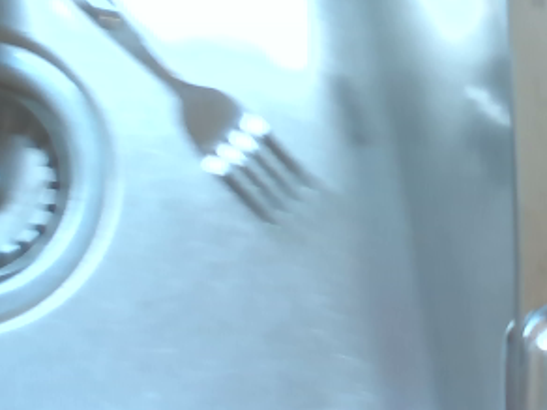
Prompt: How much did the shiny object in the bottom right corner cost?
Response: I can't tell its price from the photo.

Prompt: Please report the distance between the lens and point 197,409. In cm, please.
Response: 43.7

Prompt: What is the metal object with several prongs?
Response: It is a fork.

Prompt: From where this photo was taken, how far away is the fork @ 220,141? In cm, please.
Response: 44.2

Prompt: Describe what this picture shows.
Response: A blurry view from above shows a metal fork lying in a metal sink beside a round drain, with a tan strip and a shiny object at the right edge.

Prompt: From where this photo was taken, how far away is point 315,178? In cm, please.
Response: 44.0

